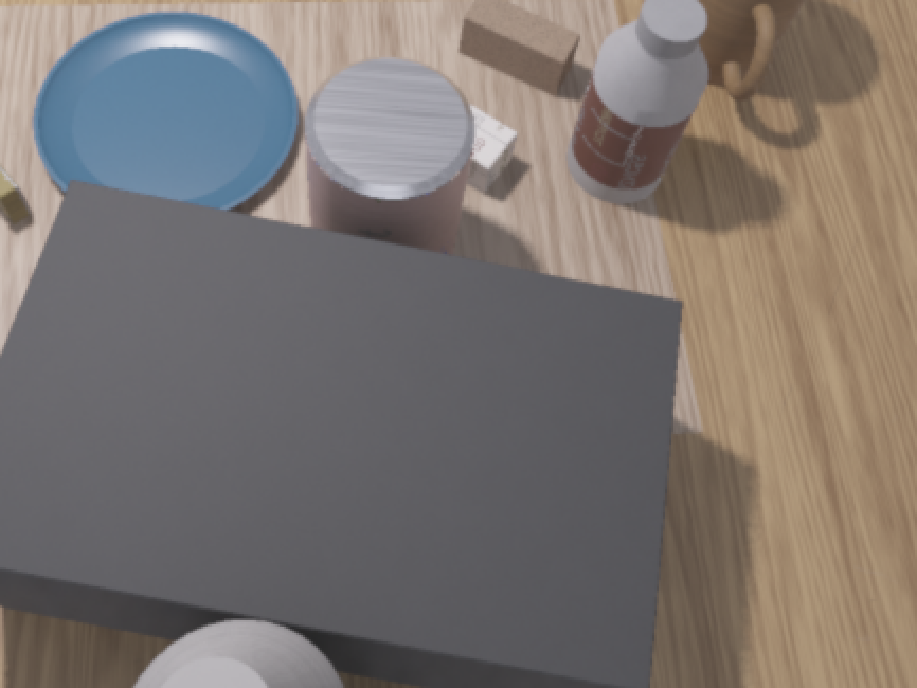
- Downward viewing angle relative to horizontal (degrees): 67°
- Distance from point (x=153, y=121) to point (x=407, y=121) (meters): 0.181m
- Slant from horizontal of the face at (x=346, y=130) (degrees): 0°
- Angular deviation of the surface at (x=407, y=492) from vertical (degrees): 90°
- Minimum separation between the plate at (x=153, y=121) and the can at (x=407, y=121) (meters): 0.028m
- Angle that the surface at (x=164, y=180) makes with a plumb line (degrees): 90°
